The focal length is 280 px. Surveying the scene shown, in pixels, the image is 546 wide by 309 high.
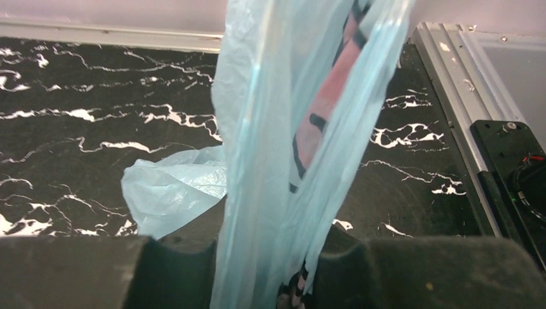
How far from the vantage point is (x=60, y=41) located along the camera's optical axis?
1.134 ft

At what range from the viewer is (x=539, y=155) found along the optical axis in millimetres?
306

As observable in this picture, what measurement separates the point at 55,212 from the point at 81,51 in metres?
0.209

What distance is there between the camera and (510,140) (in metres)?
0.319

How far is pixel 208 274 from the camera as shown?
0.061m

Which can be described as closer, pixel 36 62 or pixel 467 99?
pixel 36 62

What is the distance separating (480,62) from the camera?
1.314 feet

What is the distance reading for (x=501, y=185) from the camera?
28.9 centimetres

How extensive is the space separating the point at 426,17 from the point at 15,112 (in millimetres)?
557

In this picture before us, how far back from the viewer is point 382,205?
0.270 m

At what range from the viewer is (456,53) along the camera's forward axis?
408mm

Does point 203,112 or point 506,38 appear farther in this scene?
point 506,38

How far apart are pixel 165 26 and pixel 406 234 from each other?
0.421 metres

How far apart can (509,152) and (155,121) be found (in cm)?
39.4

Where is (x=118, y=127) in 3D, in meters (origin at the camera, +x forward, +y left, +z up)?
(0.288, 0.155, 0.031)

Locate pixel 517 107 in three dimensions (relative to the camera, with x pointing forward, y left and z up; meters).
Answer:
(0.359, -0.325, 0.064)

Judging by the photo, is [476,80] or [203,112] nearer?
[203,112]

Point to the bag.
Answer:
(277,129)
